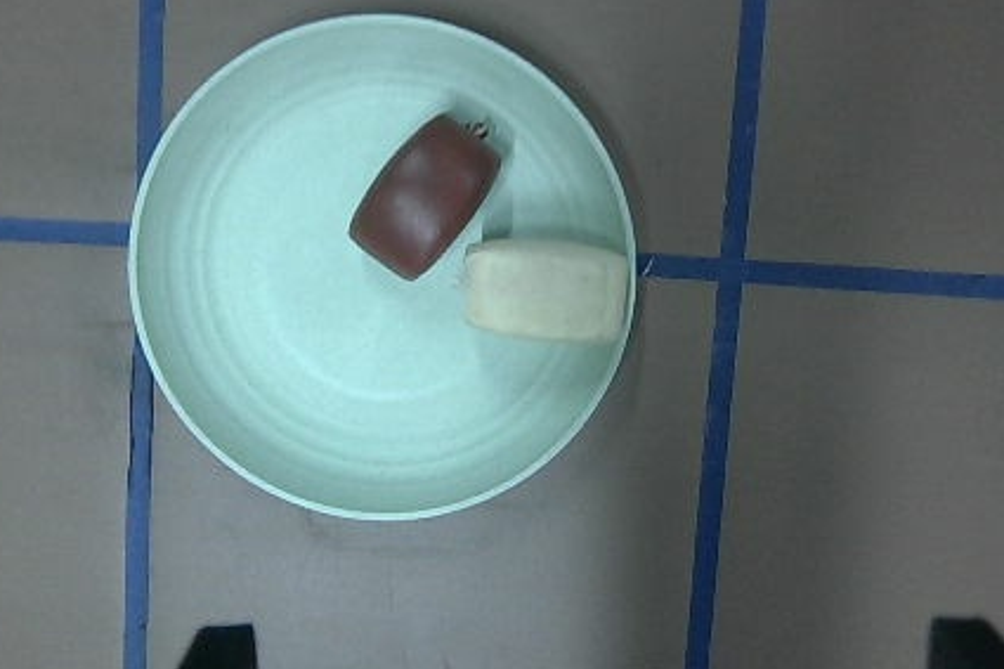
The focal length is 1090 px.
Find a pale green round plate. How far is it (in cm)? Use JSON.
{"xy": [338, 381], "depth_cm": 45.2}
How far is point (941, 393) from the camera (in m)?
0.448
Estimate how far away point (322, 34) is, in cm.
41.6
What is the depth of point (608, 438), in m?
0.455
